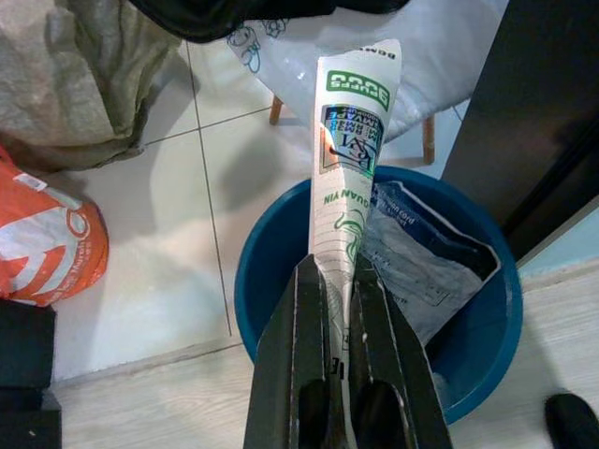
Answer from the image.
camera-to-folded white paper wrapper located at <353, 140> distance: 116 millimeters
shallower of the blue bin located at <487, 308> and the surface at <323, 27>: the blue bin located at <487, 308>
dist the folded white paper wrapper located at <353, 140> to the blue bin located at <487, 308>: 392 millimeters
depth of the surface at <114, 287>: 800 millimeters
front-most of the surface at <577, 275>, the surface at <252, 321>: the surface at <252, 321>
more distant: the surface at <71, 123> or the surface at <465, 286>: the surface at <71, 123>
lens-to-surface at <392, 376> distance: 65 millimeters
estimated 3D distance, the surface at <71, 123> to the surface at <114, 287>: 334 millimeters
